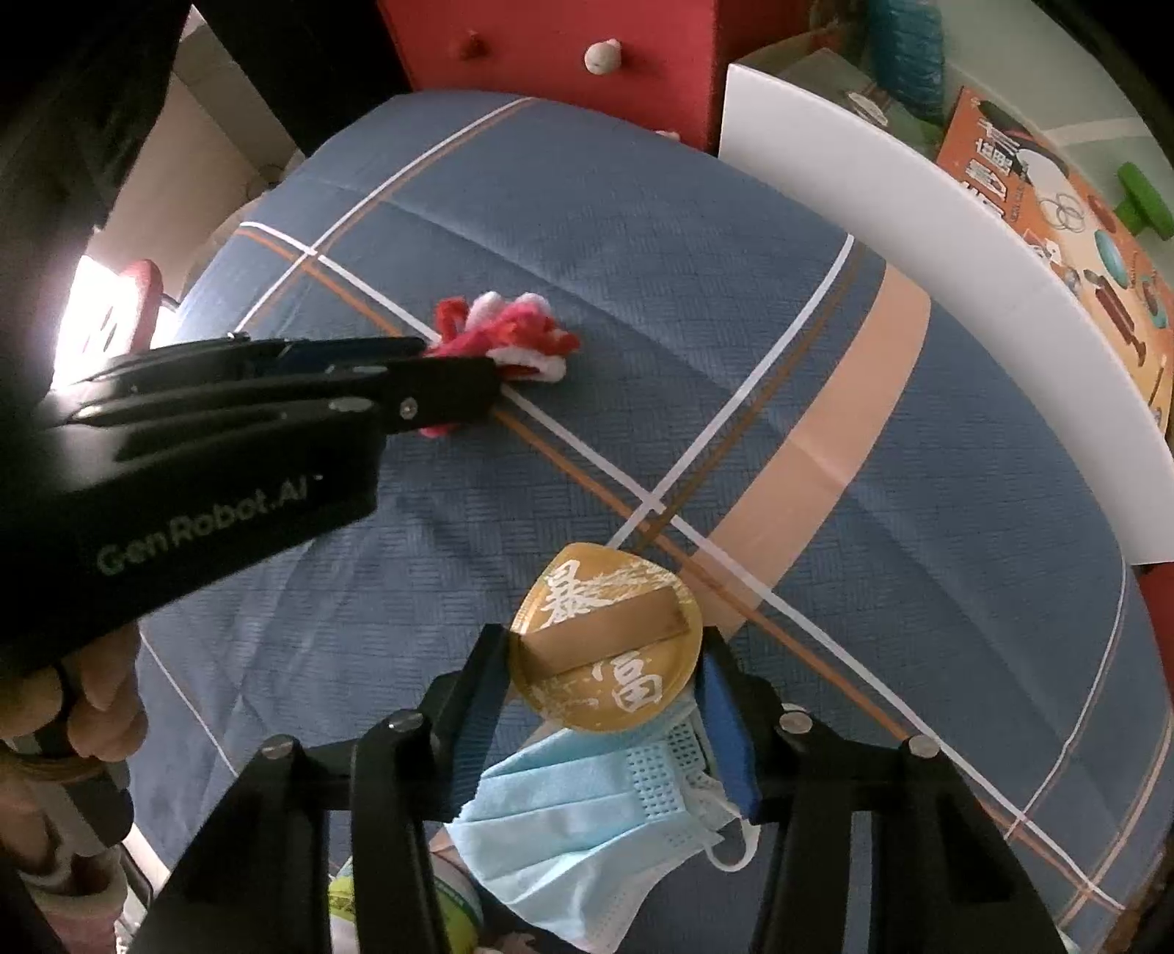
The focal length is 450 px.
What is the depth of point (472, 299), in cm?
15.0
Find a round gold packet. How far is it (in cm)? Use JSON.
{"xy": [613, 693], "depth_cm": 10.6}
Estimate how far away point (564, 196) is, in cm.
15.8
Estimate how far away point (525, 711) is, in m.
0.13
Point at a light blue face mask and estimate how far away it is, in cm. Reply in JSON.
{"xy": [572, 826], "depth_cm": 10.5}
